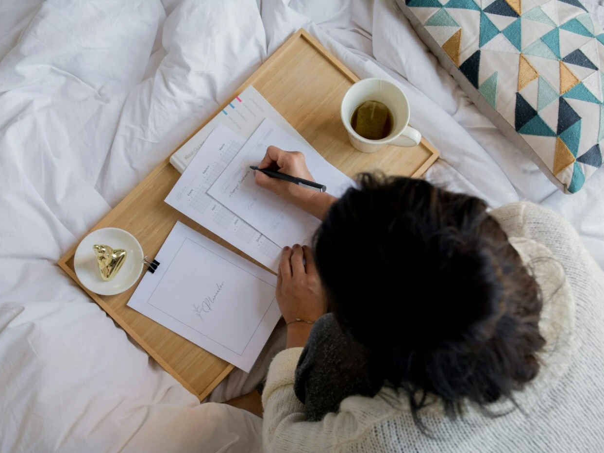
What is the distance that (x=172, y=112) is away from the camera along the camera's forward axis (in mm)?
839

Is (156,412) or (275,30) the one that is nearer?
(156,412)

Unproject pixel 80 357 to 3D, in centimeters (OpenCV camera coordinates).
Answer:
(-36, 21, 71)

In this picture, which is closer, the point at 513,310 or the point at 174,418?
the point at 513,310

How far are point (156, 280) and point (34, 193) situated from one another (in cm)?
26

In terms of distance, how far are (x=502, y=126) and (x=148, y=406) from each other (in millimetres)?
843

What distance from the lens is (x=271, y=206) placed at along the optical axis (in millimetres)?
789

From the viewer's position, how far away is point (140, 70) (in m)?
0.92

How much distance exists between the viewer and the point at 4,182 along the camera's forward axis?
2.44ft

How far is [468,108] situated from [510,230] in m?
0.43

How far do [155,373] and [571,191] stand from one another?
842mm

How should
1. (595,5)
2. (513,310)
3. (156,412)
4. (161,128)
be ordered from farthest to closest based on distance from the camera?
(595,5) > (161,128) > (156,412) > (513,310)

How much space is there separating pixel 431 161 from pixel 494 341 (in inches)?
20.0

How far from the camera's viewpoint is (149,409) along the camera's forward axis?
71cm

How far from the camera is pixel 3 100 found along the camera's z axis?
802 mm

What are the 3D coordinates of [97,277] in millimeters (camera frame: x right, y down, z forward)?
(-356, 89, 754)

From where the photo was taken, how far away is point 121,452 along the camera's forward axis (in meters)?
0.65

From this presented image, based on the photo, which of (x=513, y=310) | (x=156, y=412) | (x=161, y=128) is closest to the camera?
(x=513, y=310)

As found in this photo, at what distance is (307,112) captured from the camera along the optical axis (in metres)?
0.81

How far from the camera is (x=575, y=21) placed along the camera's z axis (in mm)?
834

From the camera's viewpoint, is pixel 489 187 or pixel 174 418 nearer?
pixel 174 418

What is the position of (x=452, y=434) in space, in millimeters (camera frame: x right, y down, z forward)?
(155, 214, 443)

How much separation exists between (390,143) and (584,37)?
0.46 meters
